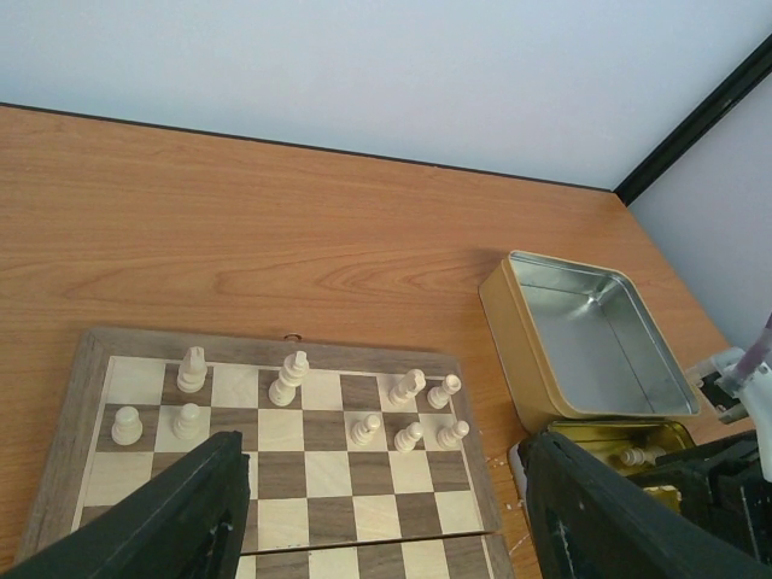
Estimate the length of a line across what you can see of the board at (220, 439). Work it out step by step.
Physical size ≈ 28.5 cm
Edge pixels: (52, 444), (476, 433)
Size in pixels = sqrt((476 - 52)^2 + (444 - 433)^2) = 424 px
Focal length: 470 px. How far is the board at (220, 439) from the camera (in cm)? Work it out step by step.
Depth = focal length * physical size / size in pixels = 470 * 28.5 / 424 = 31.6 cm
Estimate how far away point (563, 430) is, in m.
0.404
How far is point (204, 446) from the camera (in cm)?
8.1
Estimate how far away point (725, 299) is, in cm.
73.4
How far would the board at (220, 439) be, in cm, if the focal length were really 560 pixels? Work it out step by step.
Depth = focal length * physical size / size in pixels = 560 * 28.5 / 424 = 37.6 cm
